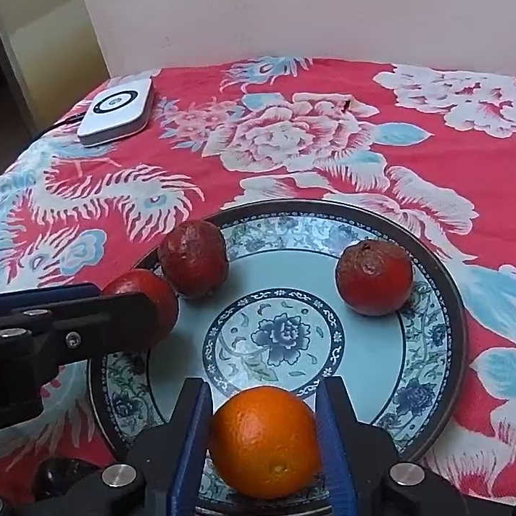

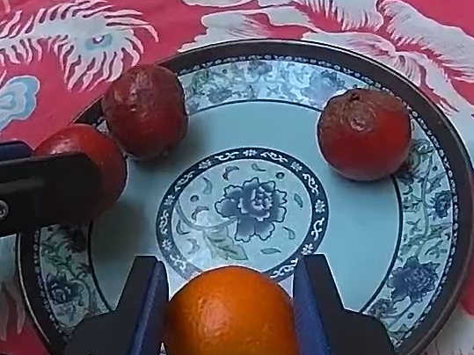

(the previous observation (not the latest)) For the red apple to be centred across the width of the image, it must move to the left.
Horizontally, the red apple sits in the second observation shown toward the right.
